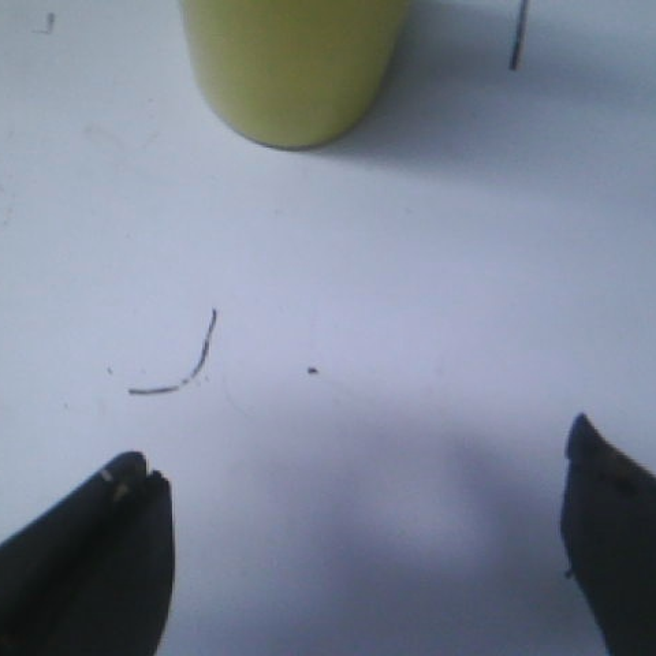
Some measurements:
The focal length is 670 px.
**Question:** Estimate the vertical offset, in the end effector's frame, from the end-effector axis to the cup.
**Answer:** 0.07 m up

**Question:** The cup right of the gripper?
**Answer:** no

